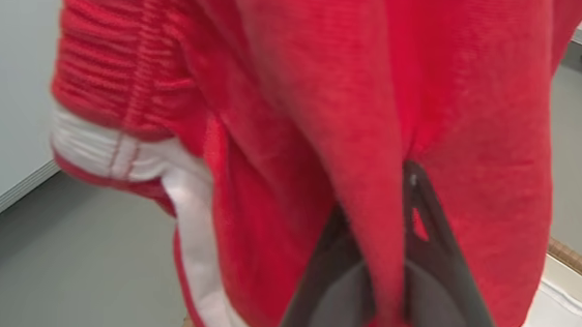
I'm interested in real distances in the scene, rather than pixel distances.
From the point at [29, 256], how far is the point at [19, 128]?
approximately 15.6 centimeters
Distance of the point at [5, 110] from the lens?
approximately 52.0 centimeters
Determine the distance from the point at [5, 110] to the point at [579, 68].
approximately 67.1 centimeters
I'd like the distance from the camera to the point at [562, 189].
approximately 54.3 centimeters
